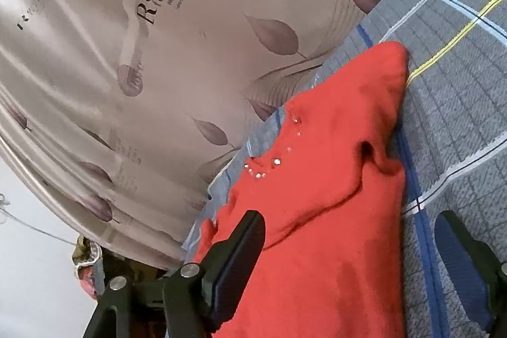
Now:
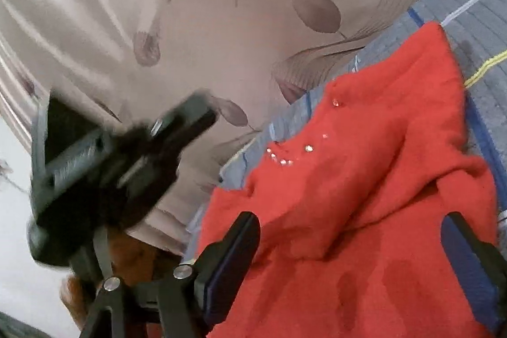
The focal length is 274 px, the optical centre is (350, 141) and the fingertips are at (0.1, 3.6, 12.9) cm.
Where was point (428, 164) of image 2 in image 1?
[358, 168]
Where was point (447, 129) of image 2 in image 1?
[376, 136]
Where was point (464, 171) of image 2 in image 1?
[382, 172]
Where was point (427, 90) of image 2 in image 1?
[368, 101]
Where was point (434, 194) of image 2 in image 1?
[360, 194]
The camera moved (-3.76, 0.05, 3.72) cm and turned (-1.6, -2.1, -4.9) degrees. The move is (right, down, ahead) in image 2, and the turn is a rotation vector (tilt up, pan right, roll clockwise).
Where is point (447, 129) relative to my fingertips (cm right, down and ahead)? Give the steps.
Match in image 1: (376, 136)
Lens distortion: too large to triangulate
Depth ≈ 15.5 cm
Right of the camera ≈ 5.8 cm
Down from the camera ≈ -0.7 cm
Offset = (right, down, depth) - fingertips = (5.8, -0.7, 15.5) - (0.1, 3.6, 12.9) = (5.7, -4.3, 2.6) cm
Between the fingers? no
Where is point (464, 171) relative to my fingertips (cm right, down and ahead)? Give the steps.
Match in image 1: (382, 172)
Lens distortion: too large to triangulate
Depth ≈ 13.3 cm
Right of the camera ≈ 6.0 cm
Down from the camera ≈ 1.5 cm
Offset = (right, down, depth) - fingertips = (6.0, 1.5, 13.3) - (0.1, 3.6, 12.9) = (5.9, -2.1, 0.4) cm
Between the fingers? no
